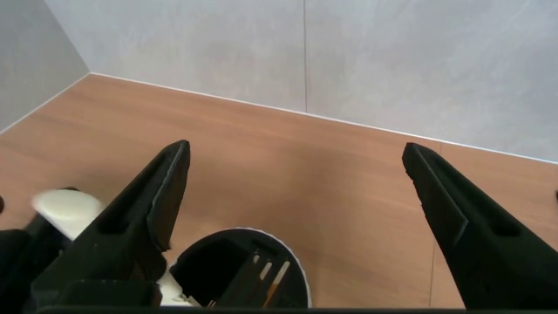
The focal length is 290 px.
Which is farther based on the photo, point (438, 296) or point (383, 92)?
point (383, 92)

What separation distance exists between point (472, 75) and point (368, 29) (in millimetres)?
201

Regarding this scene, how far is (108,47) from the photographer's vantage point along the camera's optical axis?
33.47 inches

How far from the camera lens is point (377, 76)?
0.577 meters

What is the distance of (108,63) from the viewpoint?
908 millimetres

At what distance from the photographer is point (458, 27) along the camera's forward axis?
0.455 metres

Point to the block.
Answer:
(236, 266)

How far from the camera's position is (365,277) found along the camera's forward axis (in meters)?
0.456

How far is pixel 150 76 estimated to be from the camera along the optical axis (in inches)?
34.22

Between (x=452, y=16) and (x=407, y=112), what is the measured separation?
20.6 centimetres

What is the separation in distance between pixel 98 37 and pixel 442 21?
89.4 centimetres

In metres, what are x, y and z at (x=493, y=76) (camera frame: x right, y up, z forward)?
(0.370, 0.138, 0.487)

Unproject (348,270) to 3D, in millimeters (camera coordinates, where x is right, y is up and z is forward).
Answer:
(113, -187, 464)

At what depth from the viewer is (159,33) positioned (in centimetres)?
72.5

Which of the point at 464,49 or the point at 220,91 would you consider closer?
the point at 464,49

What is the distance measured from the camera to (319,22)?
1.775ft

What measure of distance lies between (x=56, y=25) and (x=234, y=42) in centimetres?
58.0
